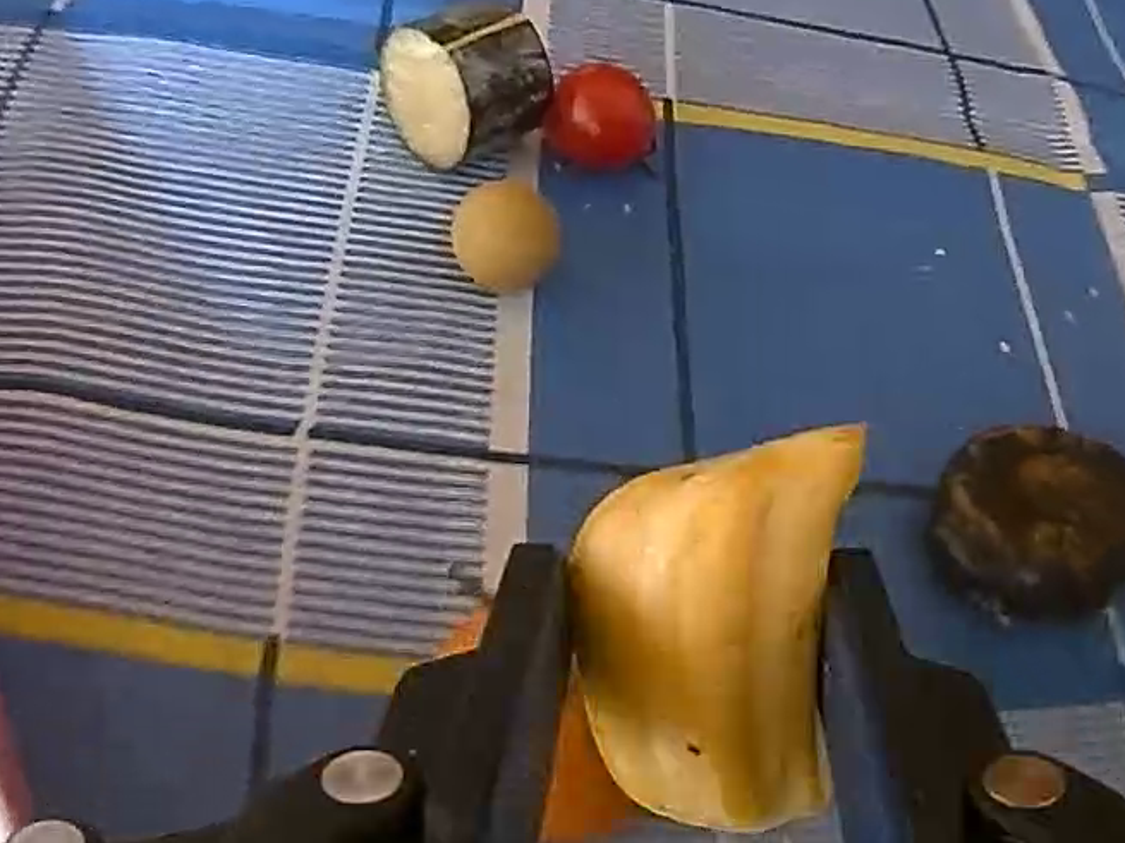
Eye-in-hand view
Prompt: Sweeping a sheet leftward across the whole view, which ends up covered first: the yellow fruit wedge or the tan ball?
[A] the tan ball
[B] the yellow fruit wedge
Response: [B]

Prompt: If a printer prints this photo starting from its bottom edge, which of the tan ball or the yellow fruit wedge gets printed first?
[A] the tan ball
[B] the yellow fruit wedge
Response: [B]

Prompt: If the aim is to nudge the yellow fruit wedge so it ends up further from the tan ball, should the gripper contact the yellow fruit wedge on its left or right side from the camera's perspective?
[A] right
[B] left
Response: [B]

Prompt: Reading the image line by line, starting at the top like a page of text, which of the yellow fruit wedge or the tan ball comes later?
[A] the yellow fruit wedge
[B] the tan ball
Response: [A]

